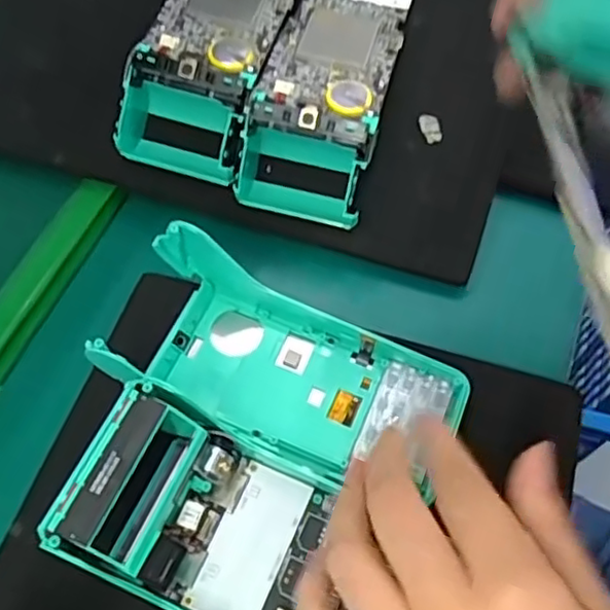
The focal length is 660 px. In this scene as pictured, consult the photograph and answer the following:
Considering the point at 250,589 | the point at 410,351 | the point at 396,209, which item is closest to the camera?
the point at 250,589

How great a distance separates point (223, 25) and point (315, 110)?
0.084 meters

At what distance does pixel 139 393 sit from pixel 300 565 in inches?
4.06

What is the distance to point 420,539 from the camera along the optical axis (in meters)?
0.229

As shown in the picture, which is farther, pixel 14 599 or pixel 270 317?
pixel 270 317

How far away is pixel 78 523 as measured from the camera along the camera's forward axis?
252 mm

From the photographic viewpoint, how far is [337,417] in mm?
332

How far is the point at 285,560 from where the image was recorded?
29.4 cm

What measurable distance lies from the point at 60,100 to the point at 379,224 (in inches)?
8.48

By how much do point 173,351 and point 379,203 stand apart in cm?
13.7

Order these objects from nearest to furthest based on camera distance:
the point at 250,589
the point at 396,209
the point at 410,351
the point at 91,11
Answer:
the point at 250,589, the point at 410,351, the point at 396,209, the point at 91,11

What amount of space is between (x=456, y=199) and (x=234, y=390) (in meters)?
0.163

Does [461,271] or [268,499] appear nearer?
[268,499]

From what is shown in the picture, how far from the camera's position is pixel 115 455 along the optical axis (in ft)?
0.861

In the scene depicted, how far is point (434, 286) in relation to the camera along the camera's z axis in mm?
387

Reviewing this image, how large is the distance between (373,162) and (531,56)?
0.633 ft

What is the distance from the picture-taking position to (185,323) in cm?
35.5

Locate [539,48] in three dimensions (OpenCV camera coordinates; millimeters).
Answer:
(64, -70, 178)

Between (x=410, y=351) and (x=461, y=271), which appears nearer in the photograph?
(x=410, y=351)

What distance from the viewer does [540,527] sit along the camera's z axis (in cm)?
23.4

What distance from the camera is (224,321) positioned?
358 mm

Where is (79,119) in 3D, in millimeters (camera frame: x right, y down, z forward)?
(-138, -114, 406)

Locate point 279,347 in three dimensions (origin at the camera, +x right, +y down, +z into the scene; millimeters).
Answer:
(-13, 22, 351)
